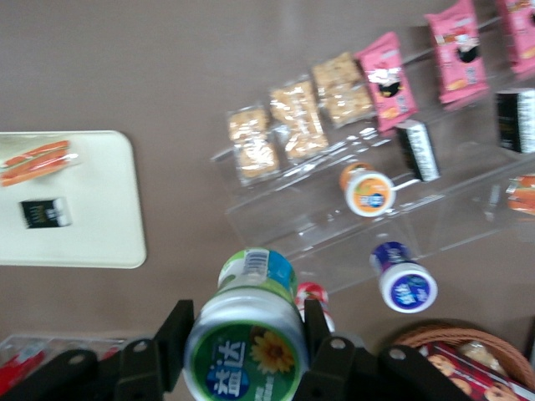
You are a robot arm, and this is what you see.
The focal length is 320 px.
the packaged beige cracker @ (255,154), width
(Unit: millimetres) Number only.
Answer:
60
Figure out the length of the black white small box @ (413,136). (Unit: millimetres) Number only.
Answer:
85
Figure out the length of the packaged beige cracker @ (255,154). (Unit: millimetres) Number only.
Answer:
115
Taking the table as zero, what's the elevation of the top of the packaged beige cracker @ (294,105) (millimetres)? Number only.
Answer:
49
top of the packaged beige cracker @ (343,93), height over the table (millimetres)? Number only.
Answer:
57
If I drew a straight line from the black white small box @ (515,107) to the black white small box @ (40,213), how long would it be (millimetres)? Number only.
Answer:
762
